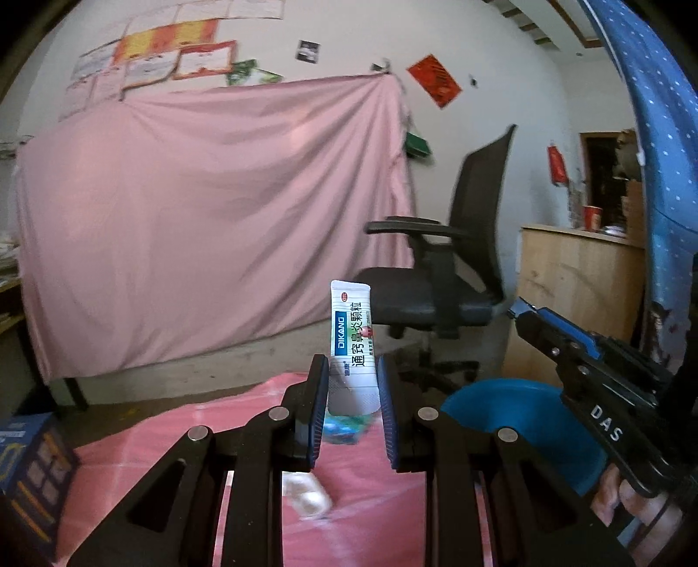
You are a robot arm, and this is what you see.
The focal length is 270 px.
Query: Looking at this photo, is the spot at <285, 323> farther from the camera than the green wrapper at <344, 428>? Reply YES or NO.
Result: YES
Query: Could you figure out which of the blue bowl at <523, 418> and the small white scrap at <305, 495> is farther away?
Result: blue bowl
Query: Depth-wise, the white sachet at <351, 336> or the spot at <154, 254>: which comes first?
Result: white sachet at <351, 336>
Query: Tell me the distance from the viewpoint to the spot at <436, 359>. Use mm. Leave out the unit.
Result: 1286
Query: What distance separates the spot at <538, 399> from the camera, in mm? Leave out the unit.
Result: 349
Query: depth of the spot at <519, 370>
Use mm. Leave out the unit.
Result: 691
